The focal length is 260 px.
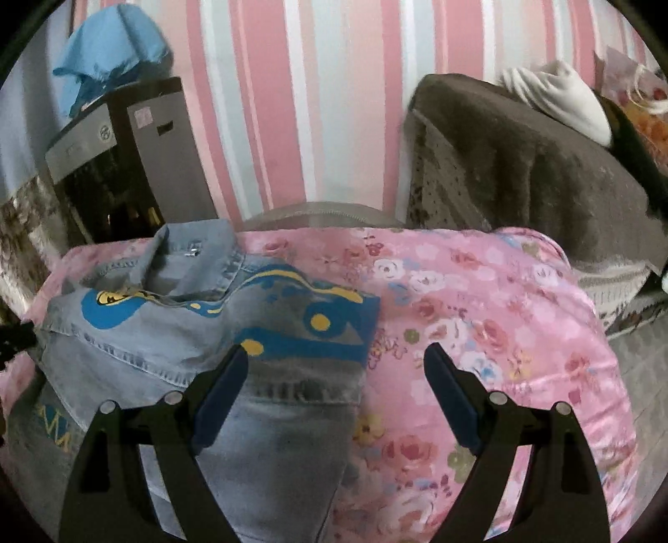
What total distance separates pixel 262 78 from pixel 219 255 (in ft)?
1.889

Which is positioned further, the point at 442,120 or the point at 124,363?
the point at 442,120

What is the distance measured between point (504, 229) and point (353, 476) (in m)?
0.336

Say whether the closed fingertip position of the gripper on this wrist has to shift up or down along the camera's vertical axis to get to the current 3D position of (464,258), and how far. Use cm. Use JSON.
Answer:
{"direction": "up", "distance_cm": 5.4}

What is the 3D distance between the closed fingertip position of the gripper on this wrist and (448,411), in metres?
0.067

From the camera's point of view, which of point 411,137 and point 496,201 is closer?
point 496,201

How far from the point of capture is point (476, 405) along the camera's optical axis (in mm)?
66

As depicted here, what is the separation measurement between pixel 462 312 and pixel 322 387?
0.142 metres

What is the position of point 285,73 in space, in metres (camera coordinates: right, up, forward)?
(-0.128, 0.528, 0.512)

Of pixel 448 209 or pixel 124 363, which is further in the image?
pixel 448 209

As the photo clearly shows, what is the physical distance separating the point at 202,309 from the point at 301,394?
11.2 cm

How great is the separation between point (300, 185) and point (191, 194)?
34.3 cm

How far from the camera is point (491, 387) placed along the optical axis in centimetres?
15.4

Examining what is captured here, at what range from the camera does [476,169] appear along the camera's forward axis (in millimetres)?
310

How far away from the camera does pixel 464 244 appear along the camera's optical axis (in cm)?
27.3

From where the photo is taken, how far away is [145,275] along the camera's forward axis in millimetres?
249

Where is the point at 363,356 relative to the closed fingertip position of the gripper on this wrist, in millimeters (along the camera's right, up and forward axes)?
(18, -16, 32)

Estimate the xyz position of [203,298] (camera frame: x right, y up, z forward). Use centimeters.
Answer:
(-12.5, -2.2, 22.2)

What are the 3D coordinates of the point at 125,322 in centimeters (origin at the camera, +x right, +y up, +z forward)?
(-18.9, -4.3, 17.3)

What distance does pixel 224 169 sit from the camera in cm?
71.9

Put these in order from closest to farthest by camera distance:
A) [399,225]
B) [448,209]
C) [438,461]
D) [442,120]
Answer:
[438,461] → [442,120] → [448,209] → [399,225]

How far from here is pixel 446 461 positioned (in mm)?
122

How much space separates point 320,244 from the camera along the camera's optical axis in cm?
29.8

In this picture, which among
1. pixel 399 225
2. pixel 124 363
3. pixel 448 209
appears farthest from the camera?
pixel 399 225

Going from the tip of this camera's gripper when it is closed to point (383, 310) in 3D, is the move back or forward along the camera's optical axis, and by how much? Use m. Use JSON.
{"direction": "forward", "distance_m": 0.096}

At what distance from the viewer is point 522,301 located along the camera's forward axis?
0.206m

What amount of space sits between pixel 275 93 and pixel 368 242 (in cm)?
55.6
